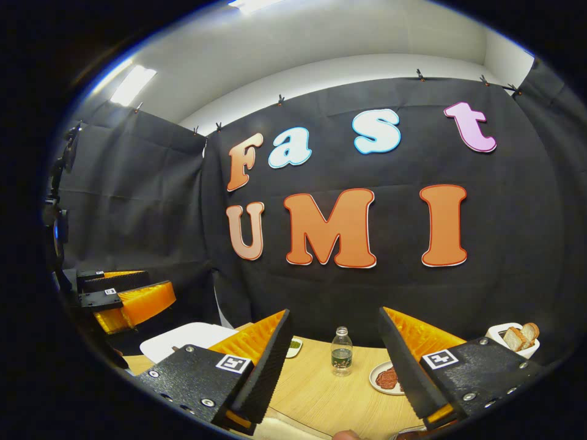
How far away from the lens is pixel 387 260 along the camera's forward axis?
571mm

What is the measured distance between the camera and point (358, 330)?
595 mm

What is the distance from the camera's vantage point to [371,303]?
584mm

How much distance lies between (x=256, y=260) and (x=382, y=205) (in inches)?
23.09

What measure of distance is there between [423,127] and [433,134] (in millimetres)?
49

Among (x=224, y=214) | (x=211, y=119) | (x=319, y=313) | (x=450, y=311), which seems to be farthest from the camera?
(x=211, y=119)

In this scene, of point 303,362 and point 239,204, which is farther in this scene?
point 239,204

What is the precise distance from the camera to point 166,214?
0.86m

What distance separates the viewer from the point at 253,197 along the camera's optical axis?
34.62 inches

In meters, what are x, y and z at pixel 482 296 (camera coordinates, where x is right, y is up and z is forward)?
(0.603, -0.294, 0.367)

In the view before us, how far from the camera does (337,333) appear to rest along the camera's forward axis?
40.1cm

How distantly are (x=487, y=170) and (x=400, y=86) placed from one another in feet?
1.80

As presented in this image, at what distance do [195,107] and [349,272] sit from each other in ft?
7.50

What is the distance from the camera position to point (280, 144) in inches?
31.75

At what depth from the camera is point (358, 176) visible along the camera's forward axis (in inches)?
25.22

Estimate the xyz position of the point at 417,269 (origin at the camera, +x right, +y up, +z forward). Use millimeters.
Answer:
(389, -183, 514)
